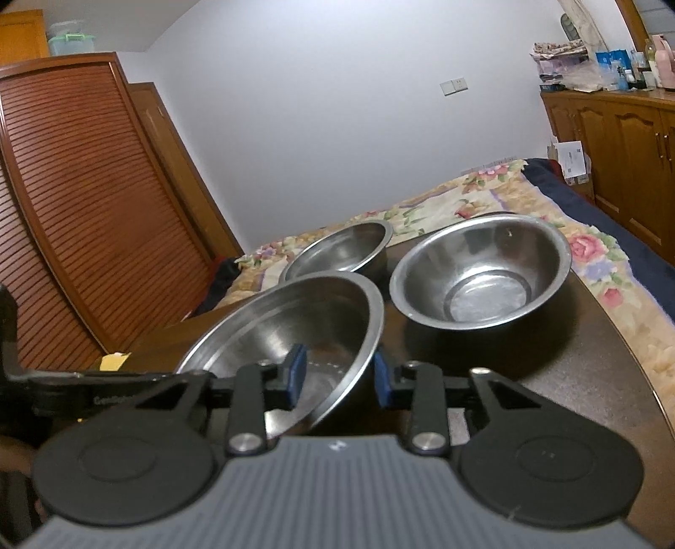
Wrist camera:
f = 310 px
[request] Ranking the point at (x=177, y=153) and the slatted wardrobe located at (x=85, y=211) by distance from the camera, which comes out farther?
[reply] the point at (x=177, y=153)
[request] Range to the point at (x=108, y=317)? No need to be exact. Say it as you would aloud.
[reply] eighty-three centimetres
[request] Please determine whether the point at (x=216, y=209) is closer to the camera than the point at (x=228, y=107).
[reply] no
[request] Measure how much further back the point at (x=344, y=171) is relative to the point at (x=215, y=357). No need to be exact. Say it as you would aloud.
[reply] one hundred seventy-eight centimetres
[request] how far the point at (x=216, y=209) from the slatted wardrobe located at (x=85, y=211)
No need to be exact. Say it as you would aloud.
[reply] one hundred forty-five centimetres
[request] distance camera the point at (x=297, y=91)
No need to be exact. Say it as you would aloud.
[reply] one hundred seventy-five centimetres
